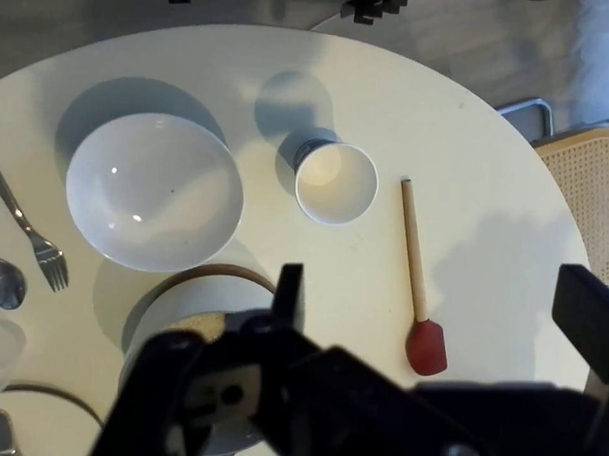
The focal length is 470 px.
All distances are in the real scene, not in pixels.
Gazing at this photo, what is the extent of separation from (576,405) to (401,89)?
52.7 centimetres

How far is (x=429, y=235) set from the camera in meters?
0.648

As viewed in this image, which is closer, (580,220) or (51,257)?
(51,257)

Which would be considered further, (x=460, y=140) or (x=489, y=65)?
(x=489, y=65)

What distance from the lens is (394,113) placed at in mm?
577

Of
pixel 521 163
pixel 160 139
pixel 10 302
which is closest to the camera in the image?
pixel 160 139

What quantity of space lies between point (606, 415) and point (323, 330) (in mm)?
612

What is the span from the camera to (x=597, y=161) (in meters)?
1.009

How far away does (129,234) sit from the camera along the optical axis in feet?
1.828

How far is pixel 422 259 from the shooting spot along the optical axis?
66.0cm

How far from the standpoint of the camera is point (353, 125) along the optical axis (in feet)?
1.881

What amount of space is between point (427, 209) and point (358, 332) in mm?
208

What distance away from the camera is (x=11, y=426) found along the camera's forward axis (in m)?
0.628

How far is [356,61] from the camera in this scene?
0.546 meters

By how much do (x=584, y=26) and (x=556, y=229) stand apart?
1.045m

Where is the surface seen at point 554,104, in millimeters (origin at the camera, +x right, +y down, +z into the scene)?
(822, -408, 1472)

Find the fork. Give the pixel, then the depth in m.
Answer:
[21, 215], 0.547 m

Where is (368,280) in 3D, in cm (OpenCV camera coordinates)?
(9.1, 7.6, 65.7)
